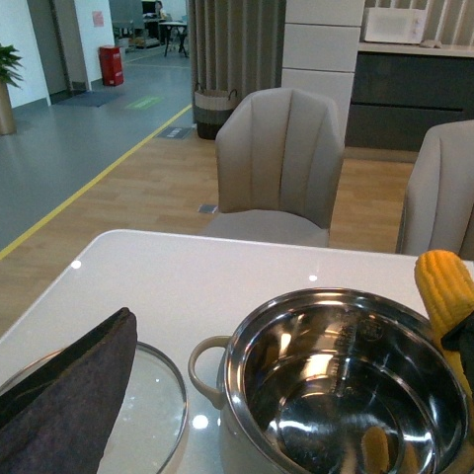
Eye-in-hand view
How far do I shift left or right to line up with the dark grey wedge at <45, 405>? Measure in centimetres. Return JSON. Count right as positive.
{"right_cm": -4.6}

